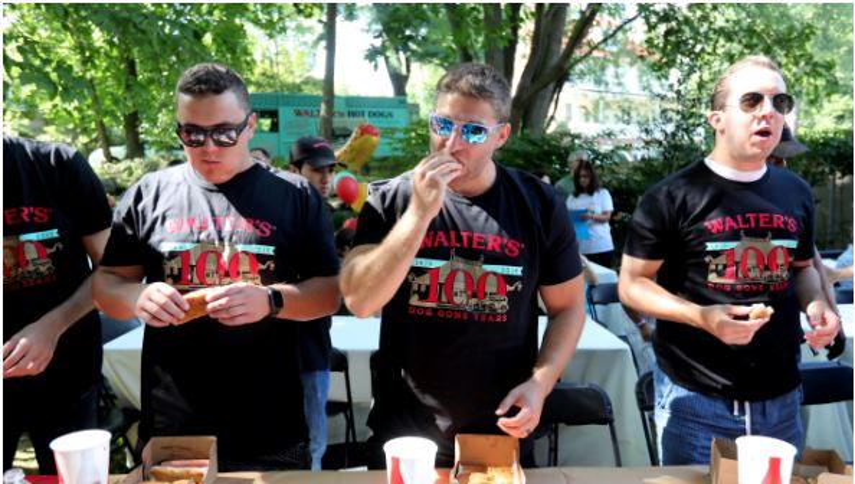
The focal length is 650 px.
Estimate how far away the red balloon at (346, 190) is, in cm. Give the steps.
Endpoints: (347, 175), (347, 204)
Physical size ≈ 26.6 cm
Size in pixels = 204 - 175 = 29 px
Depth = focal length * physical size / size in pixels = 650 * 26.6 / 29 = 596.2 cm
